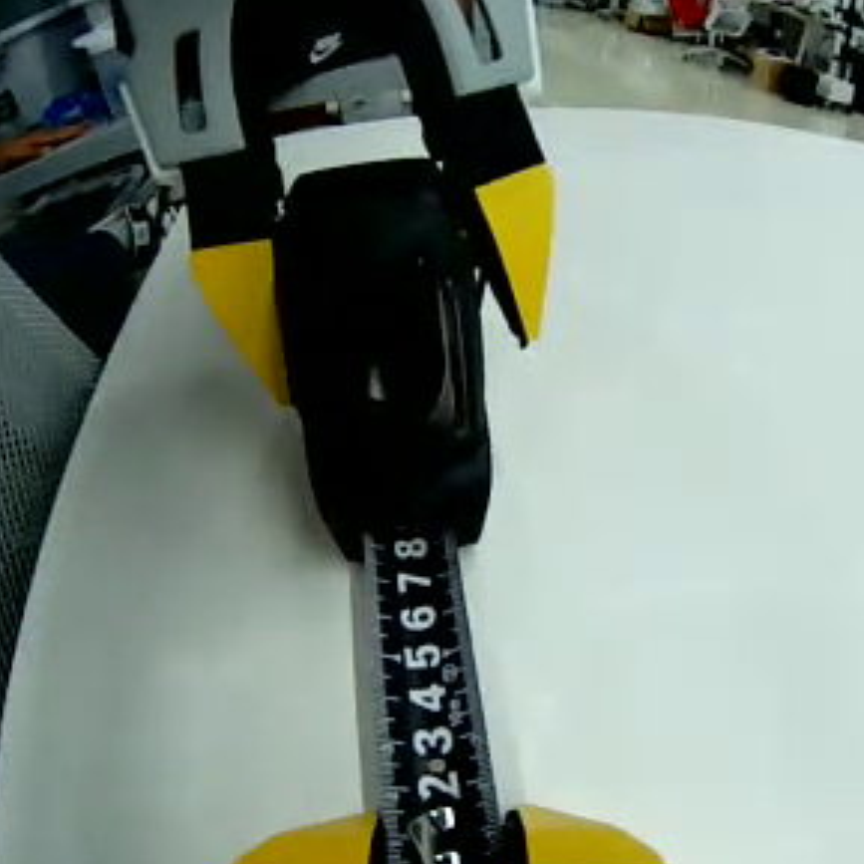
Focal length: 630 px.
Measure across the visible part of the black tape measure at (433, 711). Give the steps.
Physical span ≈ 2.1 cm
Opposite edges: (378, 716), (479, 707)
Span in the image = √((479 − 378)² + (716 − 707)²) = 101 px
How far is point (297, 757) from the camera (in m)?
0.14
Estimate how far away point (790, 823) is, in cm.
11.7
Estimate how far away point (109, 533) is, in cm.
17.7
